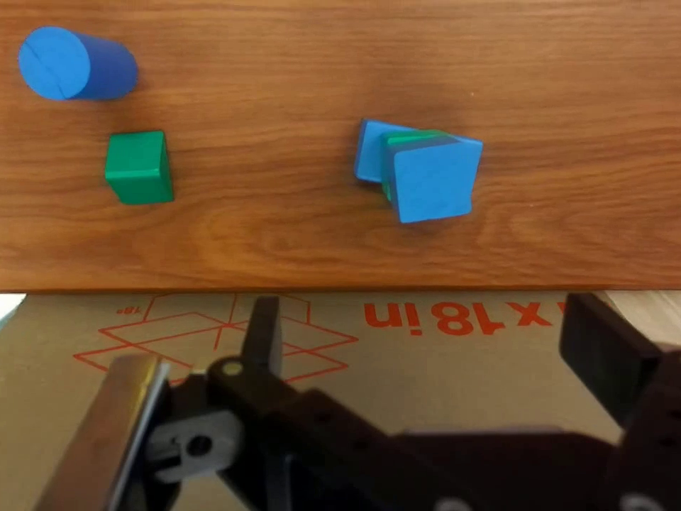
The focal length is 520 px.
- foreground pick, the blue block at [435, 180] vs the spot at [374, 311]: the blue block at [435, 180]
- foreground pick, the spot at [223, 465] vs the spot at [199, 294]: the spot at [223, 465]
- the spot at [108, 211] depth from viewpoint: 30.0 centimetres
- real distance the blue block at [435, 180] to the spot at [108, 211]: 19.3 centimetres
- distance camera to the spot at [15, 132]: 28.7 centimetres
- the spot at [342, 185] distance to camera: 29.6 centimetres
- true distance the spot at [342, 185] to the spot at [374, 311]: 8.0 centimetres
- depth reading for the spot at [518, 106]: 28.5 centimetres
